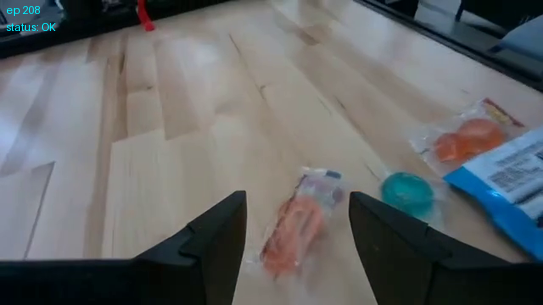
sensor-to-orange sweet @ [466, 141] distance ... 7 inches
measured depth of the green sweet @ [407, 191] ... 6 inches
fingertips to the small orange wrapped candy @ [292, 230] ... 2 inches
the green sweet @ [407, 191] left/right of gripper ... Right
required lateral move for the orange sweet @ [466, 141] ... Right
